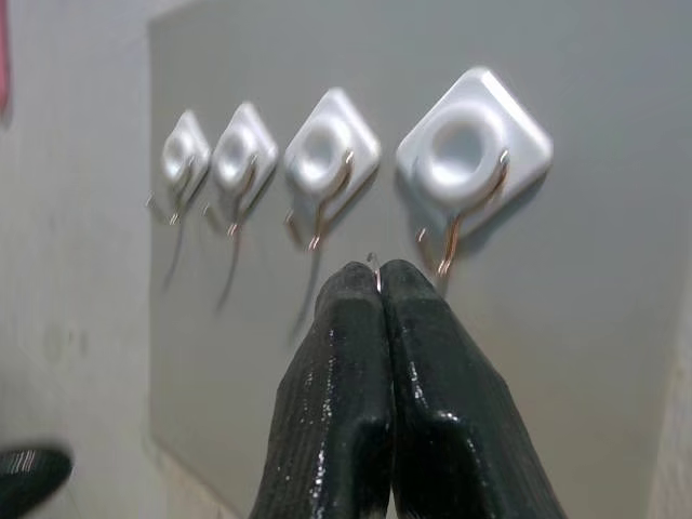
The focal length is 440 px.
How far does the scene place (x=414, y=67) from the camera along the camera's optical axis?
0.145m

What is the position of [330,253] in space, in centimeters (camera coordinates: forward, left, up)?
(17.6, 0.7, 0.0)

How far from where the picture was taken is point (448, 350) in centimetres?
6.5

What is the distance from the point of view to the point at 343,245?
6.72 inches

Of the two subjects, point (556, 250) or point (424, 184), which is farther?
point (424, 184)

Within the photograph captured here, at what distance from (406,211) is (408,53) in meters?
0.053

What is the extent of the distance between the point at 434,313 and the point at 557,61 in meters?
0.084

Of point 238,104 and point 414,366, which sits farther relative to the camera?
point 238,104

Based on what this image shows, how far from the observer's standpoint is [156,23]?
0.268m

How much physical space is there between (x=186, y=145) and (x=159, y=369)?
0.511 ft

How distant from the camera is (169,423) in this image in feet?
0.958

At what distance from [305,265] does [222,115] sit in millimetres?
98

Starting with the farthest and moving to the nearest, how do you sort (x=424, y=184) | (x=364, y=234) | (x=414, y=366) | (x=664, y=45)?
(x=364, y=234), (x=424, y=184), (x=664, y=45), (x=414, y=366)

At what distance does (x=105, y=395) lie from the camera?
15.28 inches

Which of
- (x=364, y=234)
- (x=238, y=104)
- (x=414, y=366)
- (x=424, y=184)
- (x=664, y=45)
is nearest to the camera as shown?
(x=414, y=366)

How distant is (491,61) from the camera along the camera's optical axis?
0.418 ft

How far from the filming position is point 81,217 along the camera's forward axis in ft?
1.360

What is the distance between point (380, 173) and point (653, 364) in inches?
3.87

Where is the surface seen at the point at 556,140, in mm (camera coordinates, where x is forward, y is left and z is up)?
(116, -56, 30)

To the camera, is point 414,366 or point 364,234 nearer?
point 414,366

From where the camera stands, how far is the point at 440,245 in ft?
0.458

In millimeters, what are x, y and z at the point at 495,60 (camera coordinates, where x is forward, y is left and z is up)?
(126, -43, 56)

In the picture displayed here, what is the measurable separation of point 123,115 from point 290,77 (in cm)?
18.9
